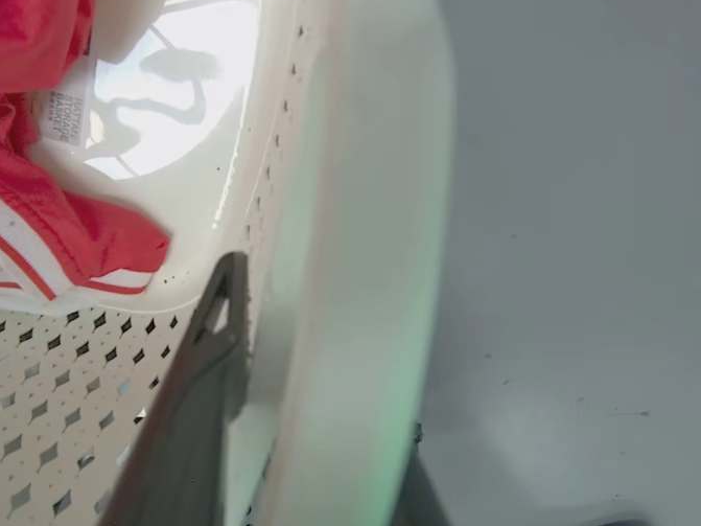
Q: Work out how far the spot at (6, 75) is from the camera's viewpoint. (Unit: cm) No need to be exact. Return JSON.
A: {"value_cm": 17}
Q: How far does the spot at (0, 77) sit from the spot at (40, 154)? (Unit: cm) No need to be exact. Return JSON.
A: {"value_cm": 5}
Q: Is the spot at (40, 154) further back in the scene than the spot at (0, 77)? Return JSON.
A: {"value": true}
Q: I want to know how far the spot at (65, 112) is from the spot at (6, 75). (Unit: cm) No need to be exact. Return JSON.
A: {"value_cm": 4}
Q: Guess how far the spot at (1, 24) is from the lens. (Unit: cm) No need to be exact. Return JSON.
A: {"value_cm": 15}
